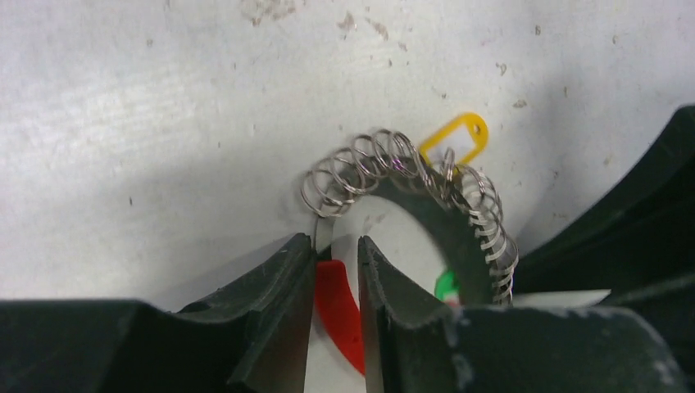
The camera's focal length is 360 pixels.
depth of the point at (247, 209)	5.5 inches
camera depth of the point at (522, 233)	8.3 inches
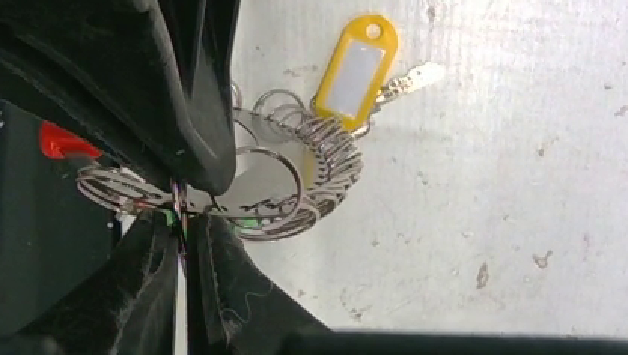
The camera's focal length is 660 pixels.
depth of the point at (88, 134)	4.6 inches
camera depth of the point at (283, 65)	10.7 inches
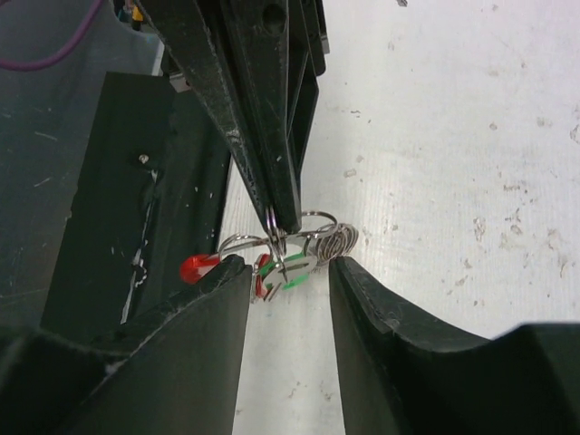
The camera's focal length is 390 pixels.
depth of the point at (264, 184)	6.1 inches
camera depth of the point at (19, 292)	13.3 inches
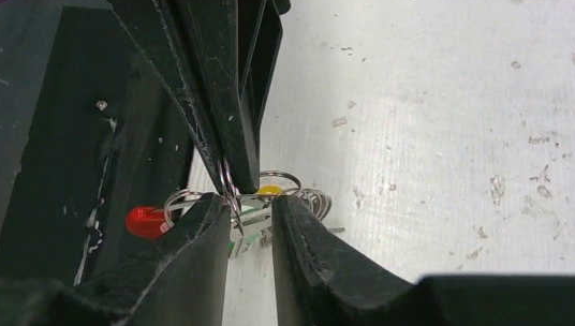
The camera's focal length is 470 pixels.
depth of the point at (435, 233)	13.3 inches
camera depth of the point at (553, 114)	14.1 inches
